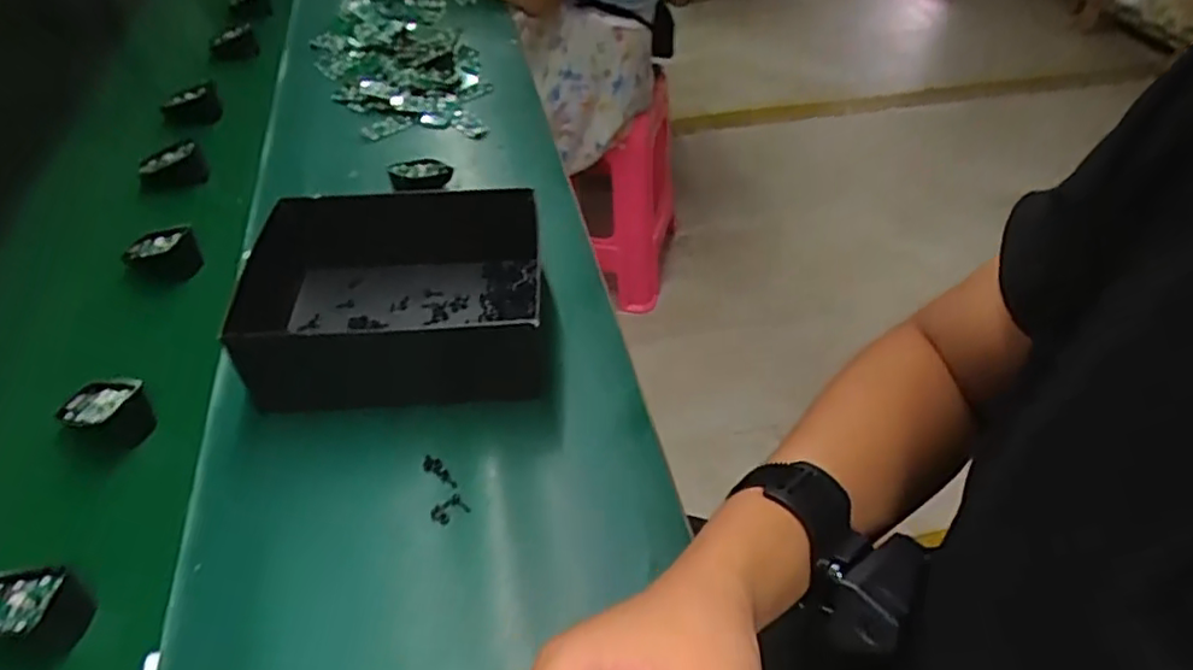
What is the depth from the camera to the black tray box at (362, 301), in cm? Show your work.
Opposite edges: (224, 321), (542, 305)
Actual size across the line of sight ≈ 27.6 cm
Apparent size = sqrt((542 - 224)^2 + (321 - 305)^2) = 318 px
Focal length ≈ 710 px
Distance = focal length * actual size / apparent size = 710 * 27.6 / 318 = 61.6 cm
